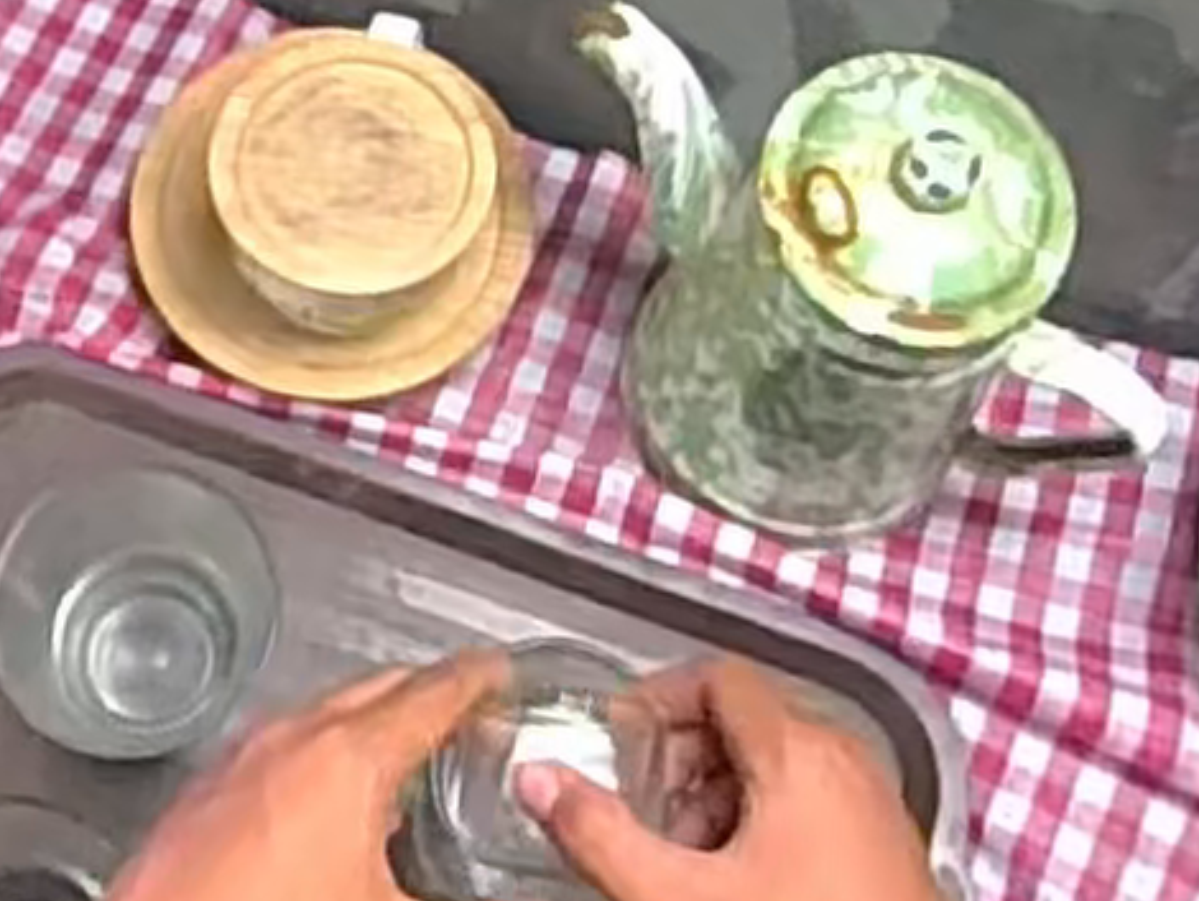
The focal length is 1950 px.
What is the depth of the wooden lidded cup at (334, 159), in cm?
74.6
